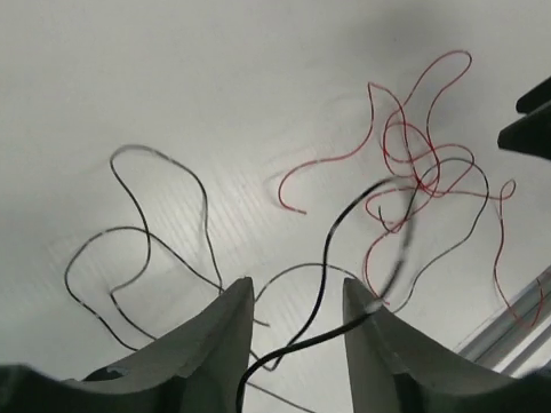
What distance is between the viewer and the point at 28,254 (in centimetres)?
26.9

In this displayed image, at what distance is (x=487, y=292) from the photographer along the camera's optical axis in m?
0.39

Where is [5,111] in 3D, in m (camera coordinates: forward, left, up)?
(0.273, 0.157, 0.055)

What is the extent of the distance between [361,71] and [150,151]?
0.587 ft

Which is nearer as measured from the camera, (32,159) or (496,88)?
(32,159)

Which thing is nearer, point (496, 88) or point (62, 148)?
point (62, 148)

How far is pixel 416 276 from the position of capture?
0.37 meters

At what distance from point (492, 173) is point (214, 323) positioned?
377 mm

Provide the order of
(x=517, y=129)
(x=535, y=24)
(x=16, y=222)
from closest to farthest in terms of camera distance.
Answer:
(x=16, y=222) < (x=517, y=129) < (x=535, y=24)

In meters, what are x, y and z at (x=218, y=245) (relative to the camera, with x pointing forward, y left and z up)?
(0.309, 0.038, -0.027)

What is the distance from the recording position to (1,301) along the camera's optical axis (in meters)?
0.26

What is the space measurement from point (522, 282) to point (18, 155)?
0.42 m

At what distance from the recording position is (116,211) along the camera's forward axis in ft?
0.95

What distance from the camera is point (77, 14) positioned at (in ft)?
0.96

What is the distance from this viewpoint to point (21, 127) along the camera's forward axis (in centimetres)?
27.5

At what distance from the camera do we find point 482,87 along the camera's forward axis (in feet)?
1.34

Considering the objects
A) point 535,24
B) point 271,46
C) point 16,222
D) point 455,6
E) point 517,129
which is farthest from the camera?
point 535,24

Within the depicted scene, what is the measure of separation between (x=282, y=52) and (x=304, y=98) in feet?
0.12

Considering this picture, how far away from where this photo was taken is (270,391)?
0.31m

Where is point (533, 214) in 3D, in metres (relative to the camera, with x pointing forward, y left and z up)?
(0.422, -0.252, -0.007)

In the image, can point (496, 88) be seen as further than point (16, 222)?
Yes

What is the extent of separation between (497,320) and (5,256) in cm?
39.3

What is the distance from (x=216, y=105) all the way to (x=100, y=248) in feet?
0.40
